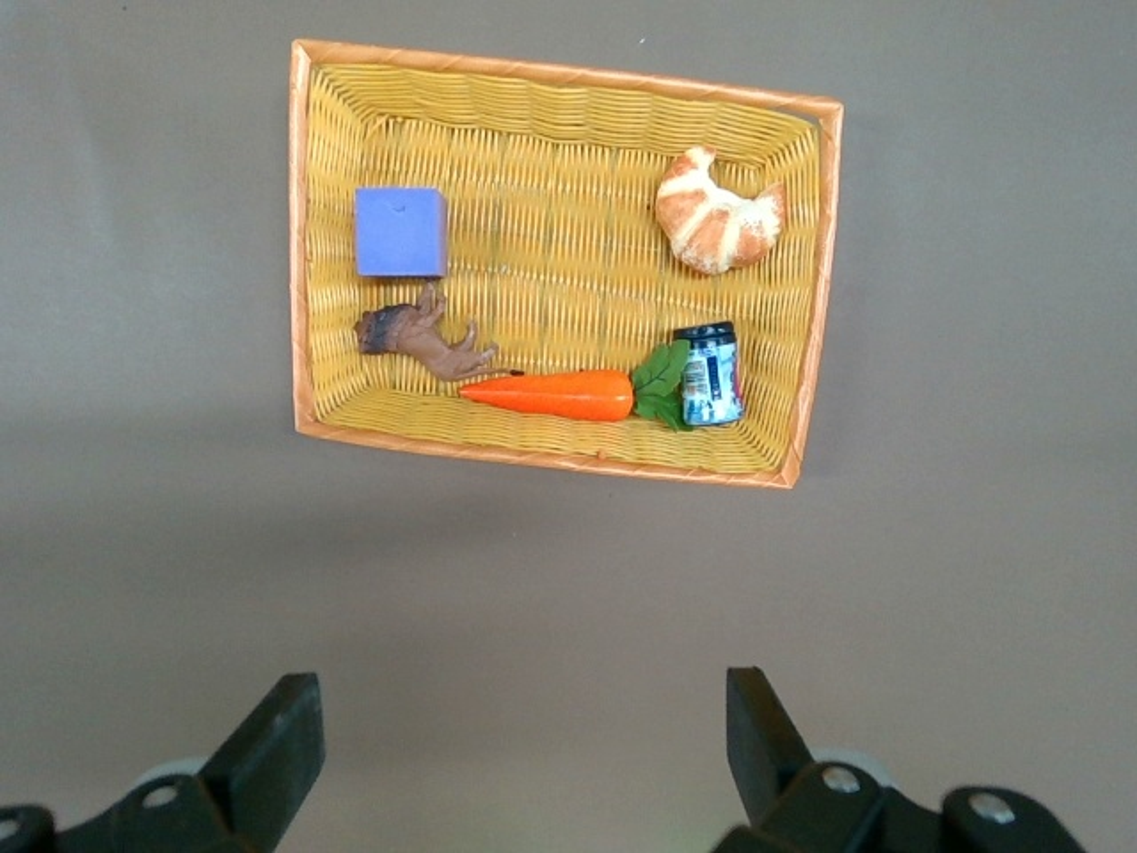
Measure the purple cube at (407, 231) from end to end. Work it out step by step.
Physical size ~ 6.5 cm
Edge pixels: (356, 231), (445, 231)
Size in the image = 445 - 356 = 89 px
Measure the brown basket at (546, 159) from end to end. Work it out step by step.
Physical size ~ 39.2 cm
Edge pixels: (293, 239), (826, 294)
Size in the image = sqrt((826 - 293)**2 + (294 - 239)**2) = 536 px
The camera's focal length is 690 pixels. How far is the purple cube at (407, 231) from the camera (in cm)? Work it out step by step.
Distance from the camera = focal length * physical size / size in the image = 690 * 6.5 / 89 = 50.4 cm
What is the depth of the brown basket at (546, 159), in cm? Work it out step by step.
Distance from the camera = focal length * physical size / size in the image = 690 * 39.2 / 536 = 50.5 cm
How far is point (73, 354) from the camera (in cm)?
58.1
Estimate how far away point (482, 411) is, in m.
0.57
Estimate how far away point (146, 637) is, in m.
0.62
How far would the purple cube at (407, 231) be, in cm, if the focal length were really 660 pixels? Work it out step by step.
Distance from the camera = focal length * physical size / size in the image = 660 * 6.5 / 89 = 48.2 cm
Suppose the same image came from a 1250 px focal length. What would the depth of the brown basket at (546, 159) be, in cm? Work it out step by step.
Distance from the camera = focal length * physical size / size in the image = 1250 * 39.2 / 536 = 91.4 cm
